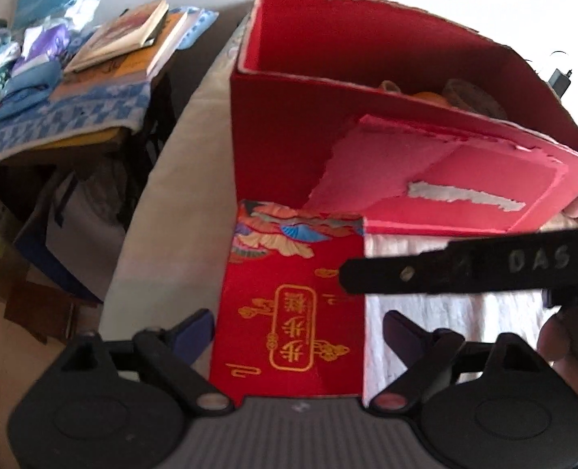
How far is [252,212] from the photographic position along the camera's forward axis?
0.606 feet

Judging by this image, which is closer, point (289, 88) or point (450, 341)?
point (450, 341)

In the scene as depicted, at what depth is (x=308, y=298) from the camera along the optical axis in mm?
158

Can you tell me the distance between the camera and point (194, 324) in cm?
11.7

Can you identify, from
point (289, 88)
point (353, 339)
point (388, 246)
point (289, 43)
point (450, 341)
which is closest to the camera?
point (450, 341)

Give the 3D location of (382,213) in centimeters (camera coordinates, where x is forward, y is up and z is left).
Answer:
(20.3, 1.5, -6.5)

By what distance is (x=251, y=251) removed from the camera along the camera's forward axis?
0.558 feet

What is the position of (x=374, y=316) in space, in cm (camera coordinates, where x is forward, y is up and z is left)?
(19.8, -5.7, -5.9)

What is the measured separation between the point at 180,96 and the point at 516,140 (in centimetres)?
82.2

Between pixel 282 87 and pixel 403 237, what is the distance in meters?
0.161

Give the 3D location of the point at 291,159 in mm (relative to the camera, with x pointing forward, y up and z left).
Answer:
(157, 40, -1)

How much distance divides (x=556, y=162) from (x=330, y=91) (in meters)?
0.169

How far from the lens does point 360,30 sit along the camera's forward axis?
9.65 inches

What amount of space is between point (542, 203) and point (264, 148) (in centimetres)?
23.2

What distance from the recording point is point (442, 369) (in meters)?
0.069

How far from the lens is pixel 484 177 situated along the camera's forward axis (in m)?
0.164

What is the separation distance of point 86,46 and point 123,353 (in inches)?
20.80

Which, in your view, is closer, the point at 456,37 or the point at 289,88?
the point at 289,88

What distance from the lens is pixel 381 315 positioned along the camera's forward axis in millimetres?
199

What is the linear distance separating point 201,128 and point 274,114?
17.5cm

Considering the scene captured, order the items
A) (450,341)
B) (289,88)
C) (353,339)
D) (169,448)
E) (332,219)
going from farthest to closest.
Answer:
(332,219)
(353,339)
(289,88)
(450,341)
(169,448)

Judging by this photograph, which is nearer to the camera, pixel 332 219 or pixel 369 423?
pixel 369 423

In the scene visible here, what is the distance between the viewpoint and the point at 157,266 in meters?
0.208
